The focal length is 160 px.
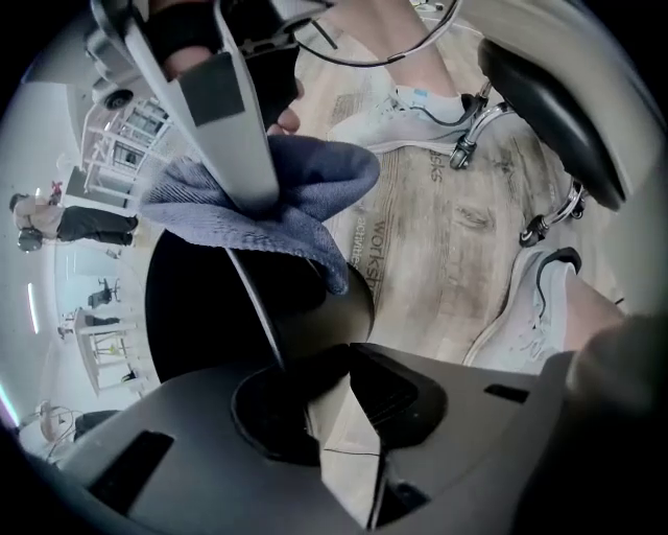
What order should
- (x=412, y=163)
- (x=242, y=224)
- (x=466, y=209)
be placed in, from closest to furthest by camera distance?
(x=242, y=224)
(x=466, y=209)
(x=412, y=163)

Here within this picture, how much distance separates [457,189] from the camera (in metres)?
0.241

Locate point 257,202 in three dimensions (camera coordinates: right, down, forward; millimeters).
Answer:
(-40, -33, 74)

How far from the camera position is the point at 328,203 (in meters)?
0.102

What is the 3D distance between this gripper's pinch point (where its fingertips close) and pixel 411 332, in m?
0.208

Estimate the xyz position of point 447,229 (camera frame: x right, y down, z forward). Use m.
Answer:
(0.201, -0.068, 0.247)

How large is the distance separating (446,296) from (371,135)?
1.114ft

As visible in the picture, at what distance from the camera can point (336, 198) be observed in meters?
0.103

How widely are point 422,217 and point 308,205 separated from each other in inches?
9.74

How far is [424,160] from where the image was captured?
0.858 ft

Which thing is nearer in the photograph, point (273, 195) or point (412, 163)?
point (273, 195)

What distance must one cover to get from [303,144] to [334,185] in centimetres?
3.4

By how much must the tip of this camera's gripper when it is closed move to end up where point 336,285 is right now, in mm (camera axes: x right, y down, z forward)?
(-7, -40, 1)

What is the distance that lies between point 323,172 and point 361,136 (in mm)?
277

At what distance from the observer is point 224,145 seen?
44 mm

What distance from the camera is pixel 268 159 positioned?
2.41 inches

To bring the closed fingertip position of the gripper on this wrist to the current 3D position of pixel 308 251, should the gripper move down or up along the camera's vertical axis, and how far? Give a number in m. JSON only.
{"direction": "up", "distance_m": 0.061}

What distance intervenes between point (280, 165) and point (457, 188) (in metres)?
0.324

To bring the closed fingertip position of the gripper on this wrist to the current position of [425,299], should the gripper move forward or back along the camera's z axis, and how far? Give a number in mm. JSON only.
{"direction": "forward", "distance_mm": 145}

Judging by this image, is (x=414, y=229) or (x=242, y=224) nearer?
(x=242, y=224)

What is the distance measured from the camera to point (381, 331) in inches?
10.88

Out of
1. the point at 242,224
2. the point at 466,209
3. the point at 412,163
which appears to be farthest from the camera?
the point at 412,163

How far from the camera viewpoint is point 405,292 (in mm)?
267

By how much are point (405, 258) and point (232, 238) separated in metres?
0.268

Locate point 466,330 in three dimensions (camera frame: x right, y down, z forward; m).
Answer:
(0.235, 0.116, 0.226)

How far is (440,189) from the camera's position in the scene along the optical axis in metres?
0.252

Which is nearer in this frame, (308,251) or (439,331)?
(308,251)
